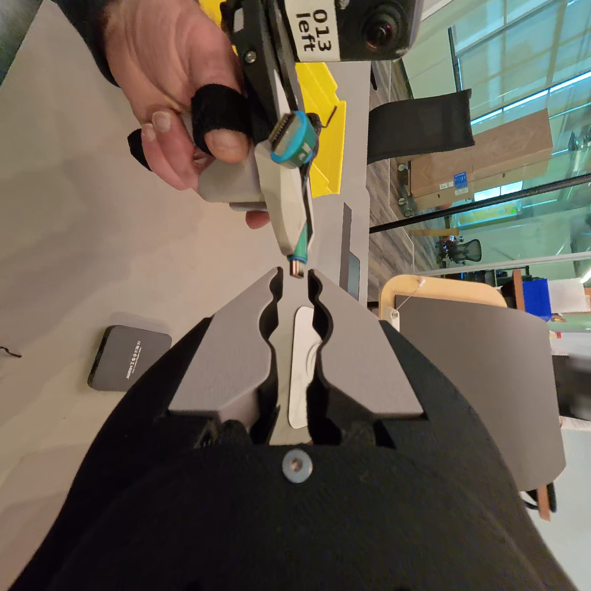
[request] From the camera, how far is the desk at (64, 223)?
[reply] 22.3 cm
[request] Is pixel (95, 112) set back farther from the camera than pixel (506, 132)?
[reply] no
[request] Which is nearer to the camera, would you say: the switch at (131, 358) or pixel (418, 84)?
[reply] the switch at (131, 358)
[request] How far does pixel (215, 65) lie from the point of view of this shot?
[reply] 12.7 cm
[request] what is distance of pixel (579, 23) to the camera
[reply] 359.0 cm
